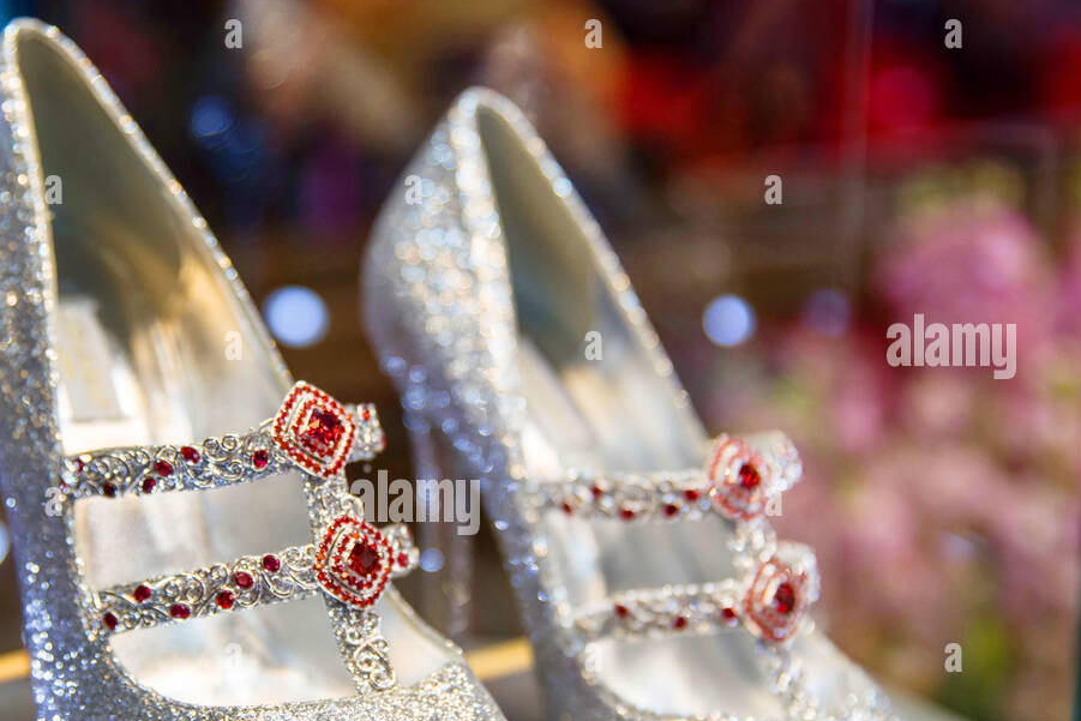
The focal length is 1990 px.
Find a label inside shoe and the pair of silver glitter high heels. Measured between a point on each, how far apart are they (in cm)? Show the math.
Label inside shoe: at (89, 365), depth ≈ 51.2 cm
Pair of silver glitter high heels: at (335, 644), depth ≈ 49.1 cm
Difference across the image ≈ 9.5 cm
Depth difference = 51.2 - 49.1 = 2.1 cm
Distance = √(difference across the image² + depth difference²) = √(9.5² + 2.1²) = 9.7 cm
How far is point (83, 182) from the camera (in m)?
0.505
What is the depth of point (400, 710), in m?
0.413
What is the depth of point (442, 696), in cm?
41.9
